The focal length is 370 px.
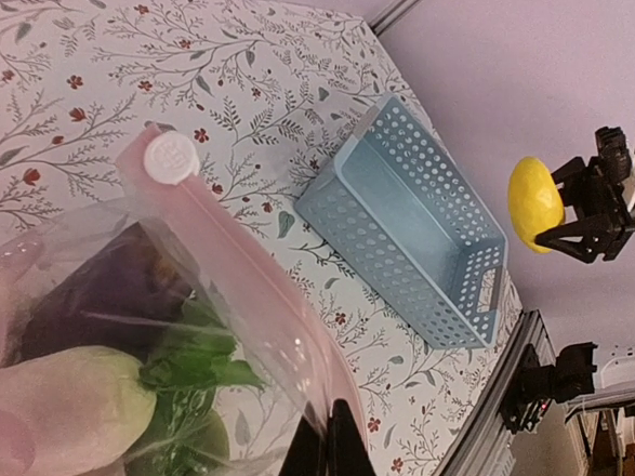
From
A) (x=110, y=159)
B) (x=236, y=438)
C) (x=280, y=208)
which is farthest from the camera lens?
(x=280, y=208)

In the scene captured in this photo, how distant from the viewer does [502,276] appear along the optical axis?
1.535ft

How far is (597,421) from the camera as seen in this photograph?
84.5 centimetres

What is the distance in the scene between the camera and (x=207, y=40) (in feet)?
1.303

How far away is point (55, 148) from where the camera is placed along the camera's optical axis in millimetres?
254

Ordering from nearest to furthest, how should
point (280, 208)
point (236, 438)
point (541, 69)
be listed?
1. point (236, 438)
2. point (280, 208)
3. point (541, 69)

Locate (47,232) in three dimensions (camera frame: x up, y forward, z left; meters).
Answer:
(0.003, 0.232, 0.208)

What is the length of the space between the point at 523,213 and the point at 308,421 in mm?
308

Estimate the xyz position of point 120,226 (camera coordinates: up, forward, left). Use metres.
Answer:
(0.008, 0.262, 0.155)

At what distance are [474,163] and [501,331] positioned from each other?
349 mm

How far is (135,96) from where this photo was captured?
317 mm

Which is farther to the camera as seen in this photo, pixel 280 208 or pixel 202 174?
pixel 280 208

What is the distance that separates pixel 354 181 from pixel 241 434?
0.326 m

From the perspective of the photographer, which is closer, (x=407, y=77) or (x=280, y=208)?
(x=280, y=208)

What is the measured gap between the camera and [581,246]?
31.0 centimetres

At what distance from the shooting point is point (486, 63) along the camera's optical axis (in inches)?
24.65

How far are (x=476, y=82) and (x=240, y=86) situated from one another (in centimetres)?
50.1

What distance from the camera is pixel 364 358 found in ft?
1.252

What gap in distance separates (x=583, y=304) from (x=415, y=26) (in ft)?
2.305

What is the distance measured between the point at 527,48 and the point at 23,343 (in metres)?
0.823

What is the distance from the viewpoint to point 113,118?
0.295 metres

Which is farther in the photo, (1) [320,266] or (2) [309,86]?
(2) [309,86]

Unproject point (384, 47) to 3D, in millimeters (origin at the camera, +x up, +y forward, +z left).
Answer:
(437, 759, -153)
